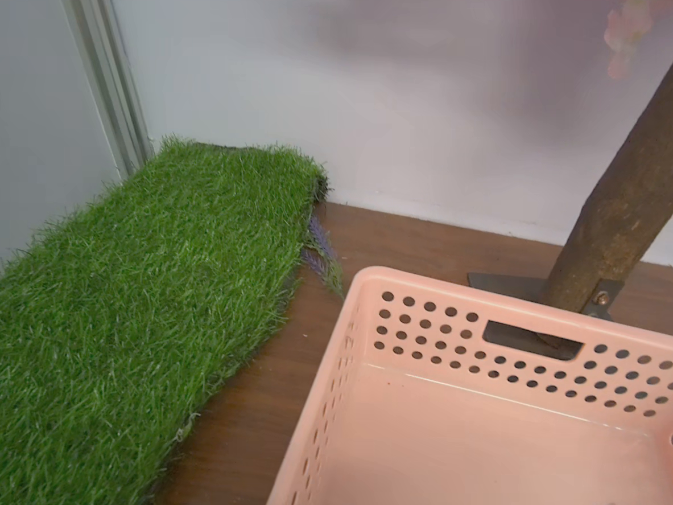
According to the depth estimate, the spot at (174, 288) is 13.2 inches from the camera.
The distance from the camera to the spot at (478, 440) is 10.7 inches.
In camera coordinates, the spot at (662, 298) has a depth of 16.2 inches.
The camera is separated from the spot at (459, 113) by 17.1 inches.
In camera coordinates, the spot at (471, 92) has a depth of 16.6 inches.
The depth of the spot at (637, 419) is 10.5 inches.
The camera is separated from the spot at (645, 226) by 9.8 inches.
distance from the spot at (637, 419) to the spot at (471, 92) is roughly 13.4 inches
